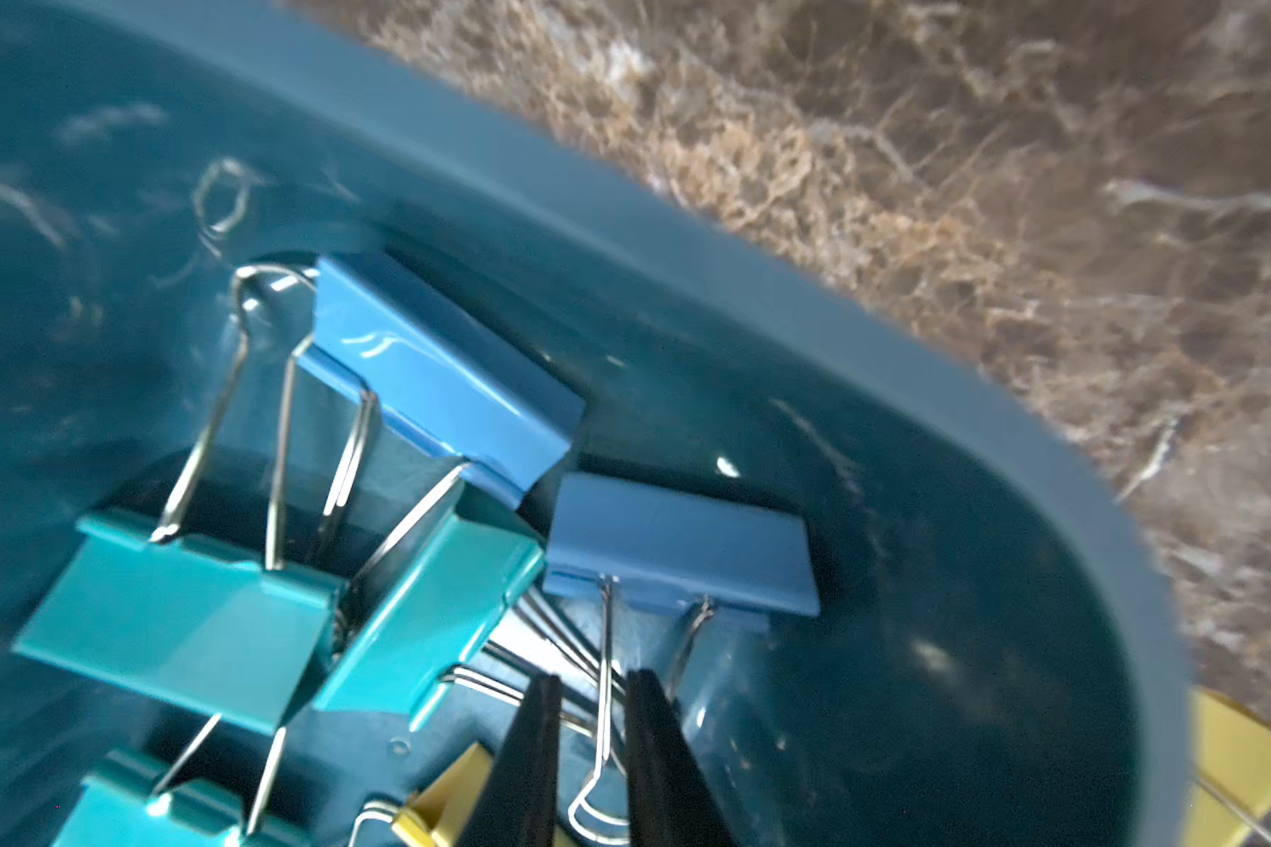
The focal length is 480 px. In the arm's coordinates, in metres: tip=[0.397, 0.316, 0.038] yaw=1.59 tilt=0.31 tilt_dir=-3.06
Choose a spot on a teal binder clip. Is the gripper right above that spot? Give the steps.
Teal binder clip: pixel (166, 615)
Going straight down, the gripper lands at: (589, 649)
Error right in the picture ≈ -0.085 m
Error up in the picture ≈ 0.015 m
Picture right, in the arm's axes = (cos(yaw), sin(yaw)) = (cos(1.59), sin(1.59)) = (-0.019, 1.000)
Picture up, in the arm's axes = (-sin(yaw), cos(yaw)) = (-1.000, -0.019)
Move = error right · picture right + error up · picture up = -0.085 · (-0.019, 1.000) + 0.015 · (-1.000, -0.019) = (-0.013, -0.085) m
Target = tip + move = (0.397, 0.316) + (-0.013, -0.085) = (0.384, 0.231) m
Distance to move = √((-0.013)² + (-0.085)²) = 0.086 m
Lined up (within 0.02 m)? 0.086 ≥ 0.02, so no
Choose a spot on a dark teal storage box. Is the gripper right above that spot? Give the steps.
Dark teal storage box: pixel (57, 340)
Going straight down, the gripper lands at: (589, 649)
Error right in the picture ≈ -0.087 m
Error up in the picture ≈ 0.065 m
Picture right, in the arm's axes = (cos(yaw), sin(yaw)) = (cos(1.59), sin(1.59)) = (-0.019, 1.000)
Picture up, in the arm's axes = (-sin(yaw), cos(yaw)) = (-1.000, -0.019)
Move = error right · picture right + error up · picture up = -0.087 · (-0.019, 1.000) + 0.065 · (-1.000, -0.019) = (-0.063, -0.088) m
Target = tip + move = (0.397, 0.316) + (-0.063, -0.088) = (0.334, 0.228) m
Distance to move = √((-0.063)² + (-0.088)²) = 0.108 m
Lined up (within 0.02 m)? 0.108 ≥ 0.02, so no
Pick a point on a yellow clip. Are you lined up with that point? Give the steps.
Yellow clip: pixel (417, 823)
Going straight down, the gripper lands at: (589, 649)
Error right in the picture ≈ -0.042 m
Error up in the picture ≈ -0.044 m
Picture right, in the arm's axes = (cos(yaw), sin(yaw)) = (cos(1.59), sin(1.59)) = (-0.019, 1.000)
Picture up, in the arm's axes = (-sin(yaw), cos(yaw)) = (-1.000, -0.019)
Move = error right · picture right + error up · picture up = -0.042 · (-0.019, 1.000) + (-0.044) · (-1.000, -0.019) = (0.045, -0.041) m
Target = tip + move = (0.397, 0.316) + (0.045, -0.041) = (0.442, 0.275) m
Distance to move = √(0.045² + (-0.041)²) = 0.061 m
Lined up (within 0.02 m)? 0.061 ≥ 0.02, so no
